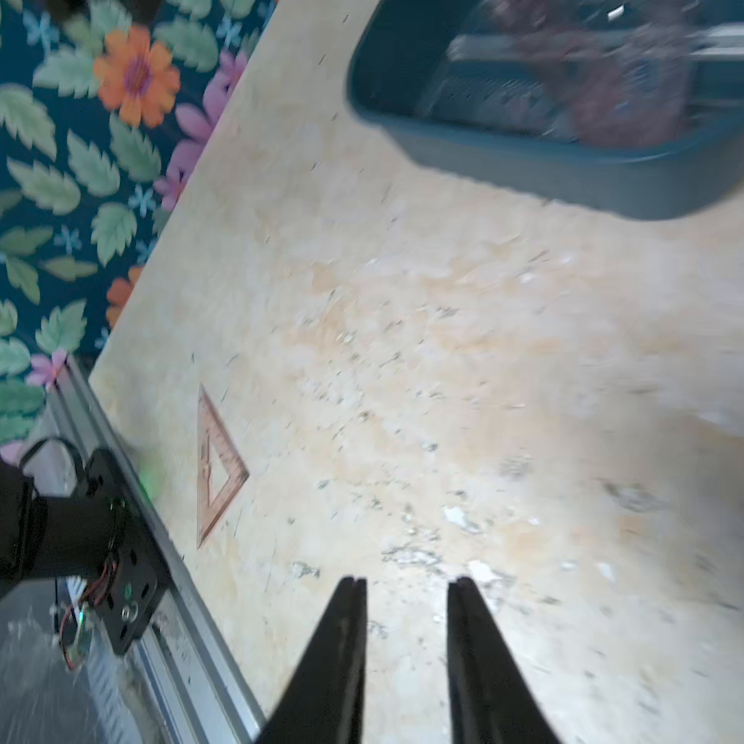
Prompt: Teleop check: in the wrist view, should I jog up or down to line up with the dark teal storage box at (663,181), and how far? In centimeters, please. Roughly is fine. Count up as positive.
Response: 7

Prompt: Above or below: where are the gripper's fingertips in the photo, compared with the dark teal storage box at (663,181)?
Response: below

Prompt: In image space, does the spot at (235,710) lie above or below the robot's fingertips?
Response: below

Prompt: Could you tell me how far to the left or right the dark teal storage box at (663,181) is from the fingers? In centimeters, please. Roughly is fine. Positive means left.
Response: -11

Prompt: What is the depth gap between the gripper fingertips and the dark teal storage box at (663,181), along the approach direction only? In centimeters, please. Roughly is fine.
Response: 12

